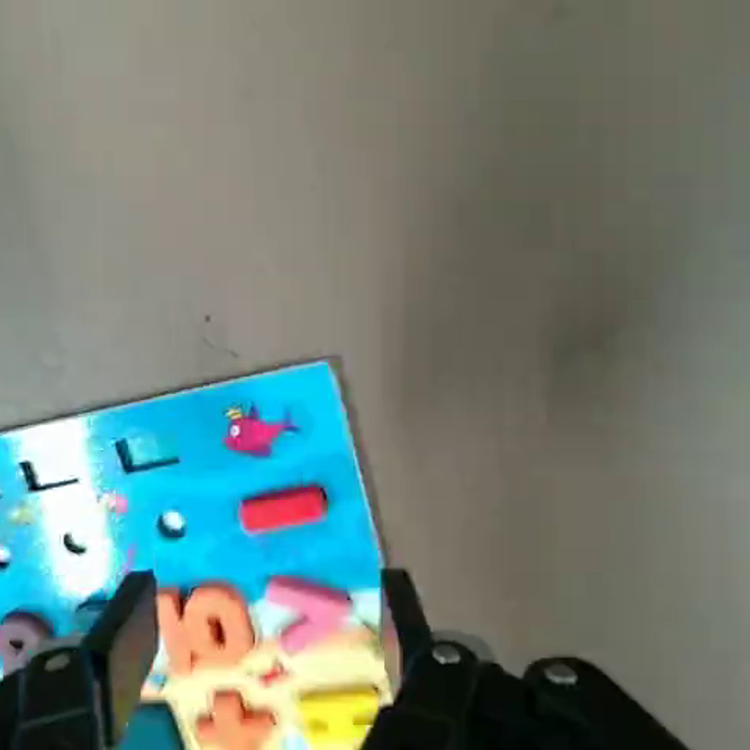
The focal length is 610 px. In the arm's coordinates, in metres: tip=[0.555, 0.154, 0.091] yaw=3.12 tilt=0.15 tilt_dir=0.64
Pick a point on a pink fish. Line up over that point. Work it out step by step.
Pink fish: at (252, 436)
Where the gripper would land: (310, 470)
Error right in the image ≈ -0.022 m
Error up in the image ≈ 0.014 m
Image right, in the arm's axes = (cos(yaw), sin(yaw)) = (cos(3.12), sin(3.12)) = (-1.000, 0.022)
Image up, in the arm's axes = (-sin(yaw), cos(yaw)) = (-0.022, -1.000)
Move = error right · image right + error up · image up = -0.022 · (-1.000, 0.022) + 0.014 · (-0.022, -1.000) = (0.022, -0.014) m
Target = tip + move = (0.555, 0.154) + (0.022, -0.014) = (0.577, 0.140) m
Length of the move = √(0.022² + (-0.014)²) = 0.026 m
Lined up before the move (within 0.02 m)? 0.026 ≥ 0.02, so no
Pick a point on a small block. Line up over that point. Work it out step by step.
Small block: at (274, 511)
Where the gripper would land: (310, 470)
Error right in the image ≈ -0.014 m
Error up in the image ≈ -0.016 m
Image right, in the arm's axes = (cos(yaw), sin(yaw)) = (cos(3.12), sin(3.12)) = (-1.000, 0.022)
Image up, in the arm's axes = (-sin(yaw), cos(yaw)) = (-0.022, -1.000)
Move = error right · image right + error up · image up = -0.014 · (-1.000, 0.022) + (-0.016) · (-0.022, -1.000) = (0.014, 0.016) m
Target = tip + move = (0.555, 0.154) + (0.014, 0.016) = (0.569, 0.170) m
Length of the move = √(0.014² + 0.016²) = 0.021 m
Lined up before the move (within 0.02 m)? 0.021 ≥ 0.02, so no
